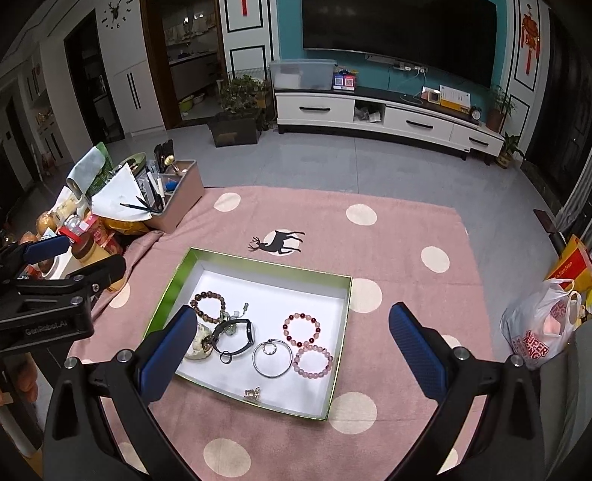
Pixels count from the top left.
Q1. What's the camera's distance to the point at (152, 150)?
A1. ~185.2 centimetres

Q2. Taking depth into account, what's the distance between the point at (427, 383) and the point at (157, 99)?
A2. ~286.7 centimetres

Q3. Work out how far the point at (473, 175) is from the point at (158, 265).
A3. ~211.2 centimetres

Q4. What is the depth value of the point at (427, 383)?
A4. ~6.8 centimetres

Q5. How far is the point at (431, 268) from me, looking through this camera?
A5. ~40.9 centimetres

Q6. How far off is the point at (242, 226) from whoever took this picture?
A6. ~50.2 centimetres

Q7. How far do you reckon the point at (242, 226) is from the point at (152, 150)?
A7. ~207.5 centimetres

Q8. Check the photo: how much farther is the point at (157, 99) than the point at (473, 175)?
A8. ~41.8 centimetres

